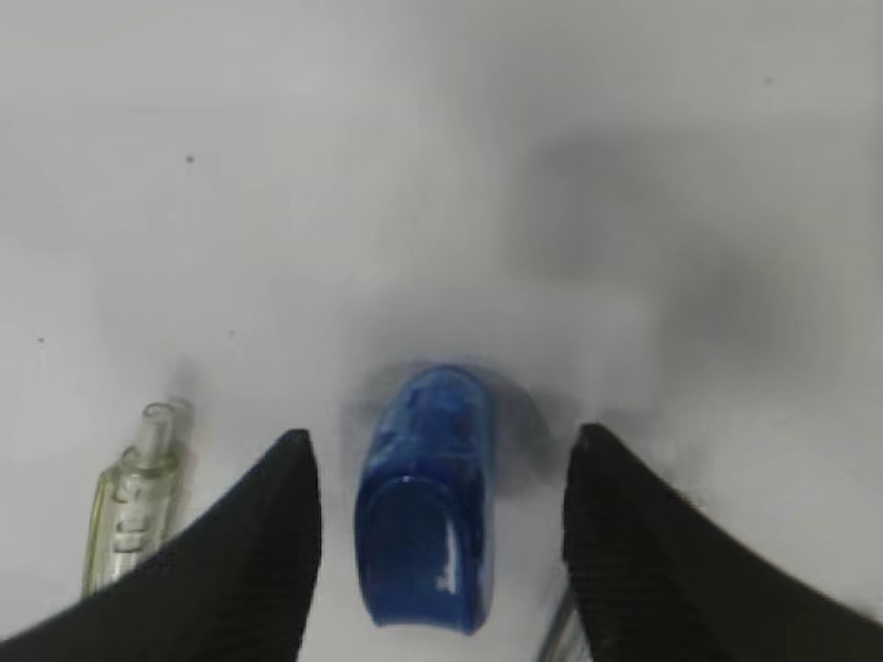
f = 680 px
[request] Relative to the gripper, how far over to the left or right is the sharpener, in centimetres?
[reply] left: 0.2 centimeters
